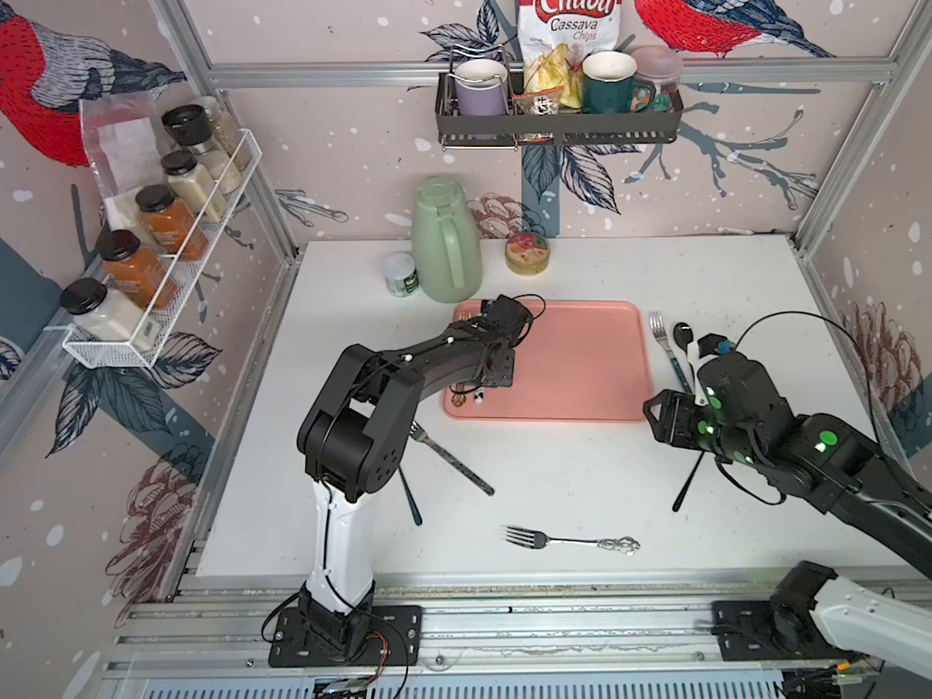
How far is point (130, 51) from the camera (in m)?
0.783
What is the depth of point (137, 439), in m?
0.795
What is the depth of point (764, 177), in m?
1.188
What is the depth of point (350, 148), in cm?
109.6
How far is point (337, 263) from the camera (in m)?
1.211
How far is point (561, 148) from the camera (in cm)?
113.5
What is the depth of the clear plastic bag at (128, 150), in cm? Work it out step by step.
Edges: (121, 93), (135, 206)
Physical size ≈ 14.7 cm
Size in pixels = √((135 − 121)² + (206 − 93)²) = 114 px
Focal length ≈ 540 px
Distance = focal length × physical size ÷ size in pixels = 540 × 14.7 ÷ 114 = 69.6 cm
